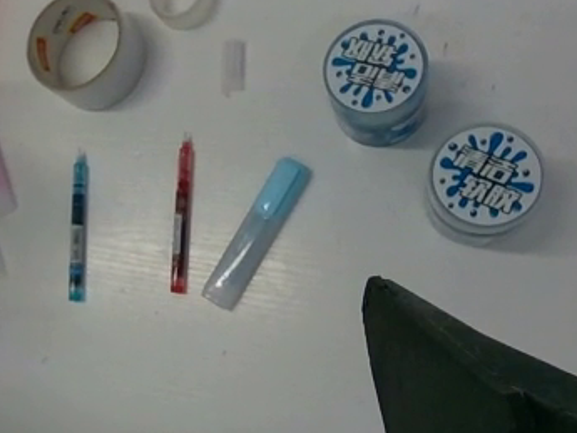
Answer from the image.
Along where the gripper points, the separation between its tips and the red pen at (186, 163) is 10.6 in.
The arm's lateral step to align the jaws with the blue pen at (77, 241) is 3.6 in to the left.
